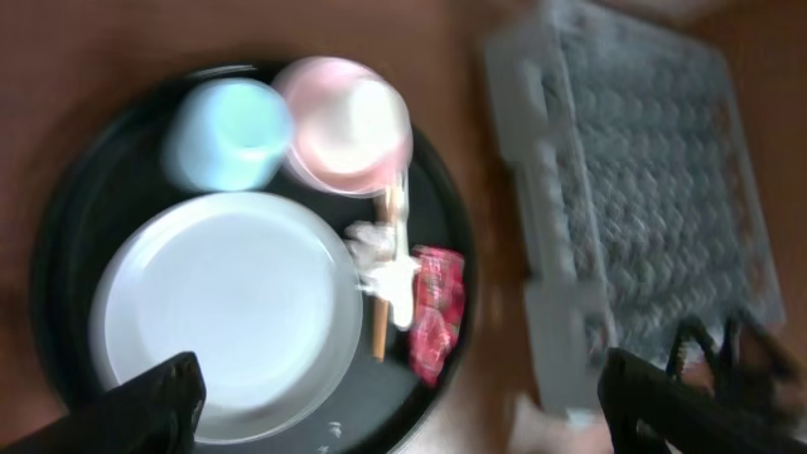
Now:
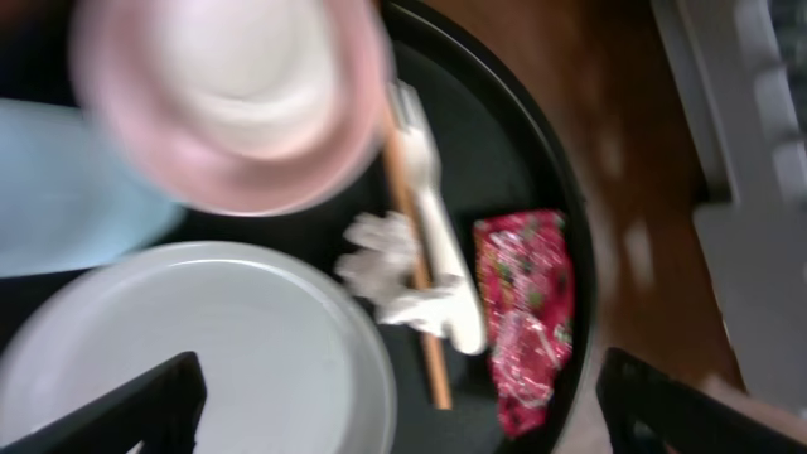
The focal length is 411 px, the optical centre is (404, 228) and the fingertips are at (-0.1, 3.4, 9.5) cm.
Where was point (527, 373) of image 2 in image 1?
[430, 348]
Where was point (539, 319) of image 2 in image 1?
[443, 316]
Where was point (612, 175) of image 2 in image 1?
[489, 253]
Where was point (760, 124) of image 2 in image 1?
[554, 234]
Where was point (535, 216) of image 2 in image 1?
[451, 255]
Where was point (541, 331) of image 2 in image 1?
[443, 324]
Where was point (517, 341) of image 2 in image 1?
[429, 326]
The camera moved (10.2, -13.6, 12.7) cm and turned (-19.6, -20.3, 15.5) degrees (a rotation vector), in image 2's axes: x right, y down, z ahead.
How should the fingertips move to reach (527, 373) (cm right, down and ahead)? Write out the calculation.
Match in image 1: (430, 348)
Lens distortion: small
Corrected for the turn = (430, 348) rotated by (19.6, 20.3, -15.5) degrees = (597, 176)
Parallax in y = 176 - 373 = -197 px
Pixels from centre = 176 - 228 = -52 px
Depth = (focal length · move down - pixels from centre · move ahead) / parallax = (411 · (-13.6) - (-52) · 12.7) / (-197) = (-5589.6 - (-660.4)) / (-197) = -4929.2 / (-197) = 25.0 cm
Right of the camera = (x - centre x) · depth / focal length = (527 - 404) · 25.0 / 411 = 7.5 cm
Down from the camera = (y - centre y) · depth / focal length = (373 - 228) · 25.0 / 411 = 8.8 cm
Offset = (right, down, depth) - fingertips = (7.5, 8.8, 25.0) - (-0.1, 3.4, 9.5) = (7.6, 5.4, 15.5) cm
Would the fingertips close on that exact spot? no
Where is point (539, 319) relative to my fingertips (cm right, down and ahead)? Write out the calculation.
Match in image 1: (443, 316)
Lens distortion: small
Corrected for the turn = (443, 316) rotated by (19.6, 20.3, -15.5) degrees = (606, 139)
Parallax in y = 139 - 319 = -180 px
Pixels from centre = 139 - 228 = -89 px
Depth = (focal length · move down - pixels from centre · move ahead) / parallax = (411 · (-13.6) - (-89) · 12.7) / (-180) = (-5589.6 - (-1130.3)) / (-180) = -4459.3 / (-180) = 24.8 cm
Right of the camera = (x - centre x) · depth / focal length = (539 - 404) · 24.8 / 411 = 8.1 cm
Down from the camera = (y - centre y) · depth / focal length = (319 - 228) · 24.8 / 411 = 5.5 cm
Offset = (right, down, depth) - fingertips = (8.1, 5.5, 24.8) - (-0.1, 3.4, 9.5) = (8.2, 2.1, 15.3) cm
Would the fingertips close on that exact spot? no
